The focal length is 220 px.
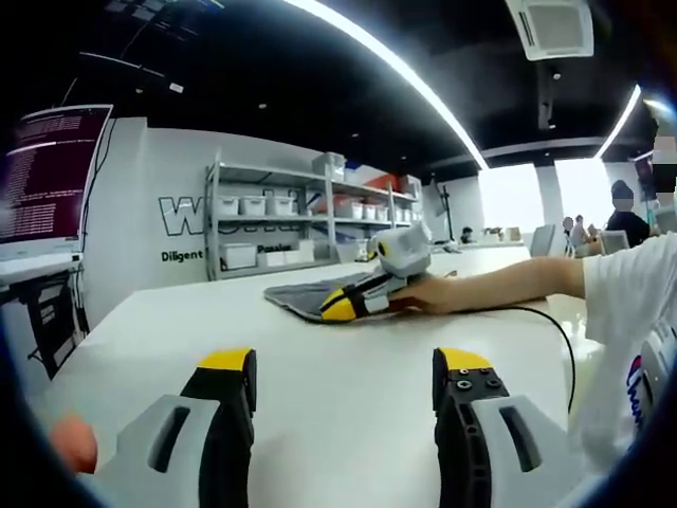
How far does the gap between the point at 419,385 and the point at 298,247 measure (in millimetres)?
2808

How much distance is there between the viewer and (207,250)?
232.9 centimetres

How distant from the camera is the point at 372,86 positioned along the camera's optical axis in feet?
7.433

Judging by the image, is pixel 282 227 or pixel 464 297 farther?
pixel 282 227

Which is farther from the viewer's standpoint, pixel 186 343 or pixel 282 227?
pixel 282 227

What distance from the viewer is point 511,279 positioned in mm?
293

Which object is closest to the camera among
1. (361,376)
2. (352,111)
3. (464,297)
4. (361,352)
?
(361,376)

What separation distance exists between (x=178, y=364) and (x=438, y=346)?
0.299m

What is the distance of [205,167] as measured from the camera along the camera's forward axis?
2.340 m

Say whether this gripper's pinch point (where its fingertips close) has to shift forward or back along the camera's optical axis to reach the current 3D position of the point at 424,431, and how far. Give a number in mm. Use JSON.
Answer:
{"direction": "back", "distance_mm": 23}

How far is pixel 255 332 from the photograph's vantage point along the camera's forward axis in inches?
11.89

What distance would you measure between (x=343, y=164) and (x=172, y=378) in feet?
11.353

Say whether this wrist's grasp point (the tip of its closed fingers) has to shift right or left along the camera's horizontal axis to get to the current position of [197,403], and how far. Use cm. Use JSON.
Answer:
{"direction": "left", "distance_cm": 5.4}

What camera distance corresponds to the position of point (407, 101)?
2.624 meters

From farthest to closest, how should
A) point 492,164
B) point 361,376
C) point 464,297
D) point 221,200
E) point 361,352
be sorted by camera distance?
point 492,164, point 221,200, point 464,297, point 361,352, point 361,376

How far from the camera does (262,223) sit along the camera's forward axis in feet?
9.234

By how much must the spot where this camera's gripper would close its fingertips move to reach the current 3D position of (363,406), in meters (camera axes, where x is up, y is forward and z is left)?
(-0.064, 0.014, -0.018)

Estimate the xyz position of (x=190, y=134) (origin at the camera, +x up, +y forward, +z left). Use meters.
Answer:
(1.559, 2.146, 1.998)

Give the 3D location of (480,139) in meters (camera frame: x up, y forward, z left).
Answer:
(2.479, 3.728, -3.006)

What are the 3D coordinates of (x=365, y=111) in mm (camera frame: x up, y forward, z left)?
(2096, 2837, -340)

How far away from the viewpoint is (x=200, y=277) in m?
2.272

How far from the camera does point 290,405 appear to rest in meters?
0.141

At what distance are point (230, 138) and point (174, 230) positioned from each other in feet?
4.930

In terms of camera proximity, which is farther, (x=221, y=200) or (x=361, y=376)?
(x=221, y=200)

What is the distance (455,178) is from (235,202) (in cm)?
571.8

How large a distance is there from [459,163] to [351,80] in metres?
4.361

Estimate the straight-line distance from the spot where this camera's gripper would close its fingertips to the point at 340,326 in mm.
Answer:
205
